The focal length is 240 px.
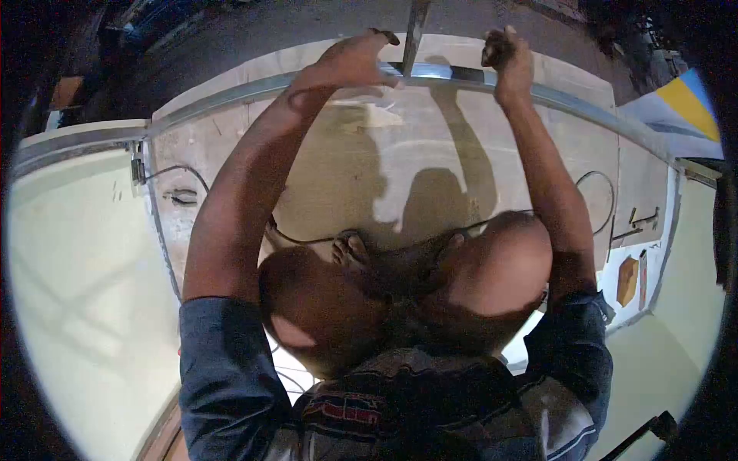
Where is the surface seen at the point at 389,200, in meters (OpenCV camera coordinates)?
(0.044, -0.078, 0.589)

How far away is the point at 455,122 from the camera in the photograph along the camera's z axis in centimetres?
51.7

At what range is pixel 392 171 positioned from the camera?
0.571m

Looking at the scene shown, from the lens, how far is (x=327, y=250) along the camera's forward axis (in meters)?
0.611

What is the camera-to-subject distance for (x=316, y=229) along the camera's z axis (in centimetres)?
60.0

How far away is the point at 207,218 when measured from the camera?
0.179m

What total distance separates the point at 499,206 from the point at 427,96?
1.139 feet

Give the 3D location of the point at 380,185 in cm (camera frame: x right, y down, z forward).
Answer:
(2.1, -11.5, 57.9)

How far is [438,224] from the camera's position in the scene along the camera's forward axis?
600 millimetres

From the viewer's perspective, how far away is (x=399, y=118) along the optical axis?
52.5 cm

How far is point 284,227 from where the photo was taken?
604 mm

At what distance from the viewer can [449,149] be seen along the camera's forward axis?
1.777 feet

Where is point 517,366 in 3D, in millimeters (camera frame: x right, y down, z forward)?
(188, 174, 227)
